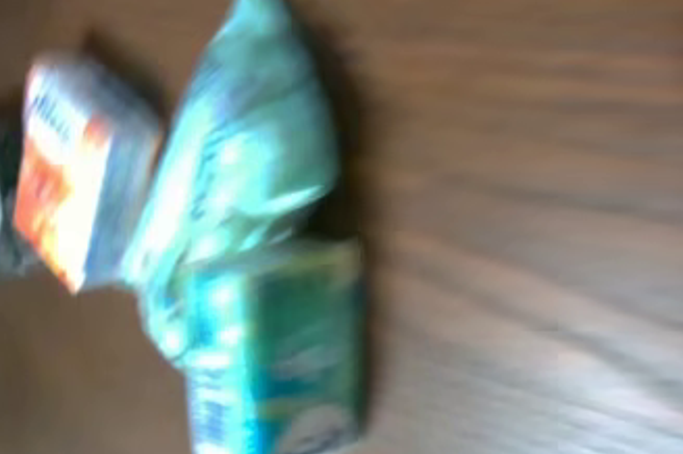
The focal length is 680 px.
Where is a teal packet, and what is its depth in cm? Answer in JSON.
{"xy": [273, 313], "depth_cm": 19.3}
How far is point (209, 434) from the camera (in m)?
0.201
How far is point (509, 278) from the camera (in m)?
0.190
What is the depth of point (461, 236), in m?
0.195
